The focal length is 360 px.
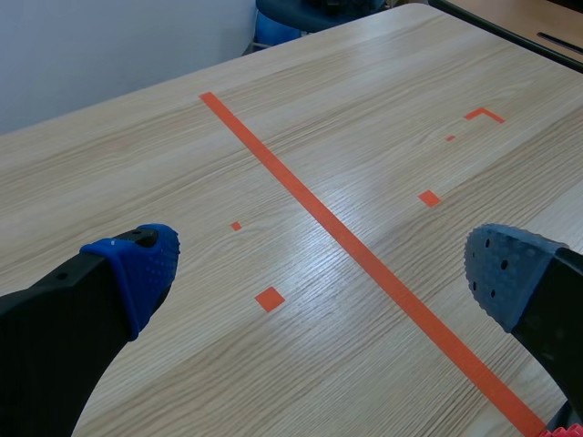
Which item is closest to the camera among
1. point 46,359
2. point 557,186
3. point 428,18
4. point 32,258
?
point 46,359

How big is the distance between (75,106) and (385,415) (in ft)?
3.23

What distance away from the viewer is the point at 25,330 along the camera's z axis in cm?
6.3

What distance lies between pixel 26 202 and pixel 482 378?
1.566ft

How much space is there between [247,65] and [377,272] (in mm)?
407

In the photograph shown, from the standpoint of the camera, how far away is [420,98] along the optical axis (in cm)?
52.5

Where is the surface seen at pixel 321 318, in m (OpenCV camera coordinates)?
(0.023, 0.081, 0.315)

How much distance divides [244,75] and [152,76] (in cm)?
75.7

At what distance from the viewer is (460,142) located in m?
0.47

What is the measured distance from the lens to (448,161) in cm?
44.4

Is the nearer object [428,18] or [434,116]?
[434,116]

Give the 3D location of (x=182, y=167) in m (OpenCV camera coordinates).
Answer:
(-0.133, -0.068, 0.424)

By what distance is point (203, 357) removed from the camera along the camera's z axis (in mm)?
292

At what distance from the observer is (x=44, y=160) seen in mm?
423

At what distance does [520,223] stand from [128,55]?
1.08 metres

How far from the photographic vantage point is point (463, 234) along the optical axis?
0.37m

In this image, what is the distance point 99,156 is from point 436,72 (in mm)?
512

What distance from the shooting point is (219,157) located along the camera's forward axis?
435mm

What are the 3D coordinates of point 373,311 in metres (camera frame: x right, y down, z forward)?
(0.071, 0.077, 0.320)

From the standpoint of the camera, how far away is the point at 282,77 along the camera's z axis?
0.55 meters

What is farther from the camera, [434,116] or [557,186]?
[434,116]

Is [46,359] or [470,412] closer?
[46,359]

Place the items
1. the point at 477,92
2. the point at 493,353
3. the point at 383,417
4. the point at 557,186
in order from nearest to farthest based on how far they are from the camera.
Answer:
the point at 383,417 → the point at 493,353 → the point at 557,186 → the point at 477,92
